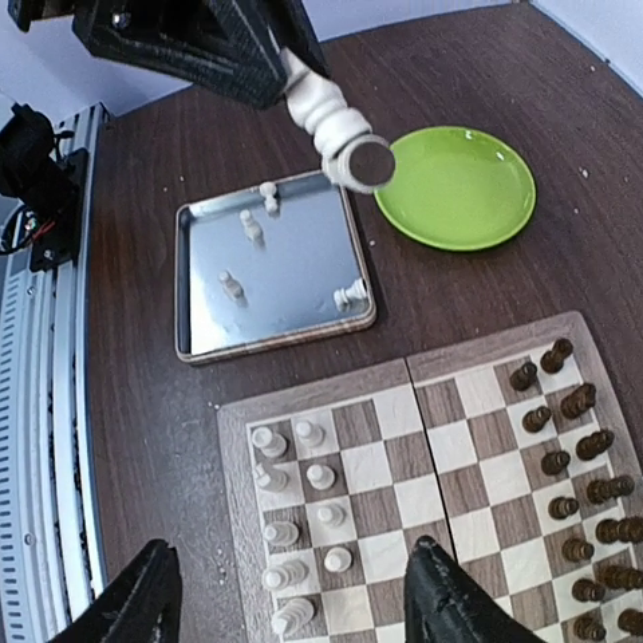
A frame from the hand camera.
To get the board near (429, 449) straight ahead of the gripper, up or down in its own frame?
down
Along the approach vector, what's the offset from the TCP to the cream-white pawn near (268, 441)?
6.4in
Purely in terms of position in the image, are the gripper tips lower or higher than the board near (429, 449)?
lower
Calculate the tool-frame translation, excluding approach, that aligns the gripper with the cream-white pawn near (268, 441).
0.4in to the left / 3.8in down
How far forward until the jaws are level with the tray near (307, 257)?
12.8in
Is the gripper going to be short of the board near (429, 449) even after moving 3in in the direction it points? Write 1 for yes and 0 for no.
1
